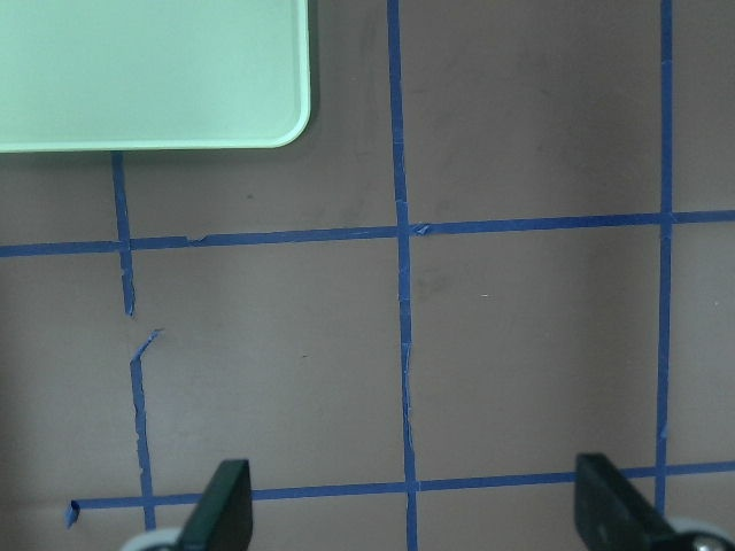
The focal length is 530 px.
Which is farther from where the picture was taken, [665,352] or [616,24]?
[665,352]

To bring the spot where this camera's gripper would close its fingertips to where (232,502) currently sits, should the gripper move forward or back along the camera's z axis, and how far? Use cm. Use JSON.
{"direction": "back", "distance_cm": 3.3}

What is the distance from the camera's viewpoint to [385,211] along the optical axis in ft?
1.540

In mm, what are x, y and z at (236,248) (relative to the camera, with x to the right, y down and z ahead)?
(-117, -25, 469)

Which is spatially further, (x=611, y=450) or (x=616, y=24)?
(x=611, y=450)

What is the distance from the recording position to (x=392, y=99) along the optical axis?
45.8 centimetres

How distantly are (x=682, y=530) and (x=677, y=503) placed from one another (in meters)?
0.029

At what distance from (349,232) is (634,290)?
264 mm

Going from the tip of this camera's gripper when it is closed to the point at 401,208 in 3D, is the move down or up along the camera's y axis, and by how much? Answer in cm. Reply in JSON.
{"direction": "up", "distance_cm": 11.8}

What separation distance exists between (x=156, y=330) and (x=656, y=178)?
46.4cm

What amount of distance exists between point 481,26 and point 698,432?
0.423 metres

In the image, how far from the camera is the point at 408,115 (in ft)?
1.511

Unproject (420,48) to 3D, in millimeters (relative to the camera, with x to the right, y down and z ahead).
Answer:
(44, -195, 454)

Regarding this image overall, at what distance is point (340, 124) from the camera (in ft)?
1.508

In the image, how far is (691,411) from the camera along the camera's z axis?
500mm

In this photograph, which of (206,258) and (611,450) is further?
(611,450)

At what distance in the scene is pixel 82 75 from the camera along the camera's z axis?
447mm

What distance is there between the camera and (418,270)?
476 millimetres

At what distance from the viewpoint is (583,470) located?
0.458 feet

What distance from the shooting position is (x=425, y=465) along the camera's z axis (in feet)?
1.632

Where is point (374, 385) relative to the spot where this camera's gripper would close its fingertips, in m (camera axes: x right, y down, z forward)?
(-0.007, 0.041, 0.327)

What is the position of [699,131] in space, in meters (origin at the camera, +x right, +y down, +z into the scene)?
(0.292, -0.129, 0.469)

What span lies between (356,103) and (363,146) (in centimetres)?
3.6

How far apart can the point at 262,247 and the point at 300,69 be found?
155mm

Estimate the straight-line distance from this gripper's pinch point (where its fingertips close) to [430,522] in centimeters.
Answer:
38.8
